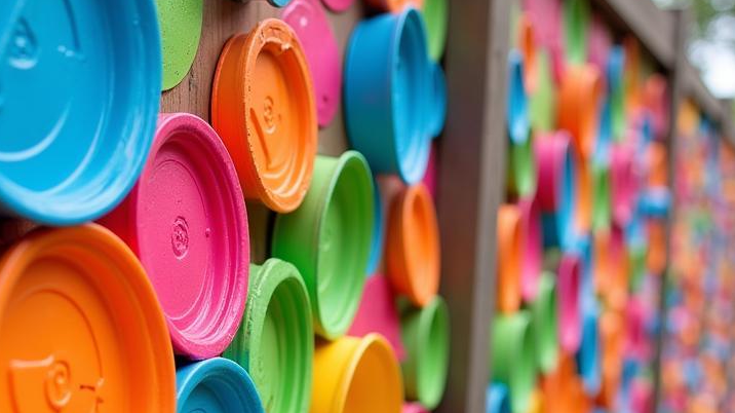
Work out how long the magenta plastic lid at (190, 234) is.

75 millimeters

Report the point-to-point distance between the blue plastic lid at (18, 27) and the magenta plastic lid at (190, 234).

101 millimeters

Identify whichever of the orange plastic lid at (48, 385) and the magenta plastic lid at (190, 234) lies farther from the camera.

the magenta plastic lid

